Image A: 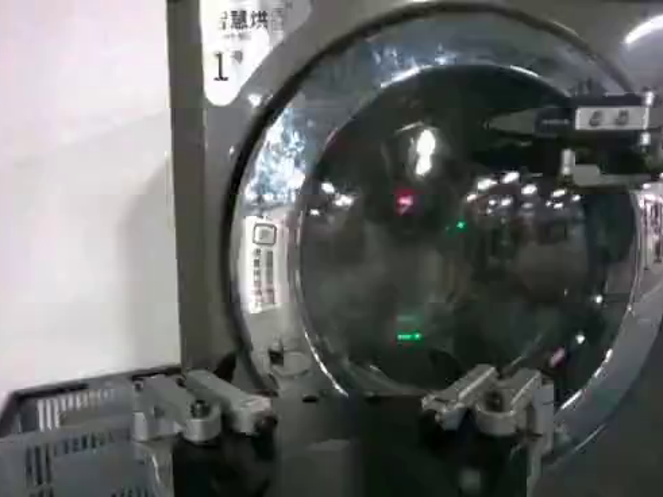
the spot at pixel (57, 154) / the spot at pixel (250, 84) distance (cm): 94
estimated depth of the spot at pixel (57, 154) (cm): 119
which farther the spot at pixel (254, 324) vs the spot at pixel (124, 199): spot at pixel (124, 199)
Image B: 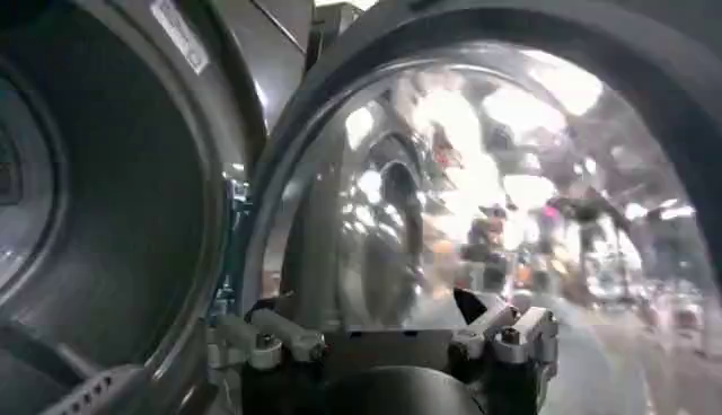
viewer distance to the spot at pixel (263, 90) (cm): 51
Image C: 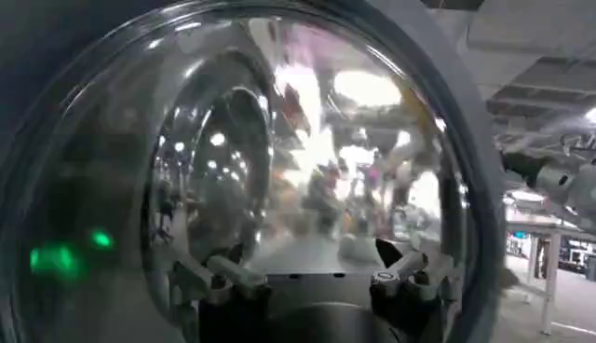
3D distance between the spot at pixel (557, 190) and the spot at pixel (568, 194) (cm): 2
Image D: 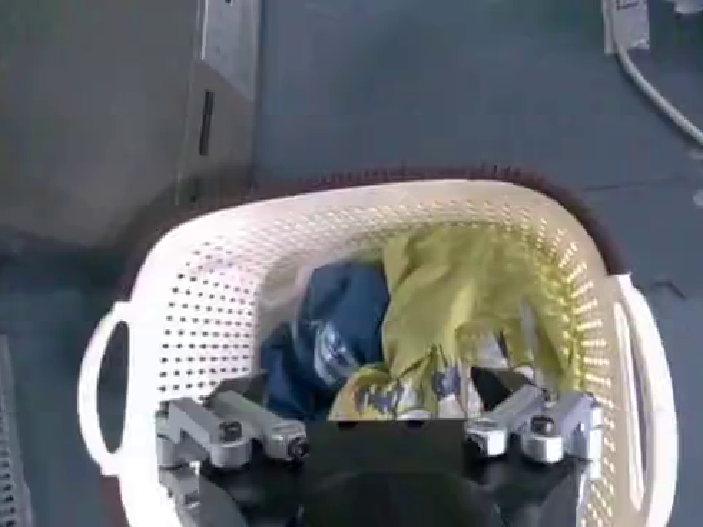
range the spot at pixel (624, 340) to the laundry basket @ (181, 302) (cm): 41
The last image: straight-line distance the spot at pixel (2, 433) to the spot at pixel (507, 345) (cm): 85
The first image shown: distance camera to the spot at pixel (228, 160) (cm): 52
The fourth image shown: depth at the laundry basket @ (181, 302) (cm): 50
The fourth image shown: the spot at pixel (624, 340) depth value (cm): 30
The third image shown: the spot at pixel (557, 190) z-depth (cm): 64
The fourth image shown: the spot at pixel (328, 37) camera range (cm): 69
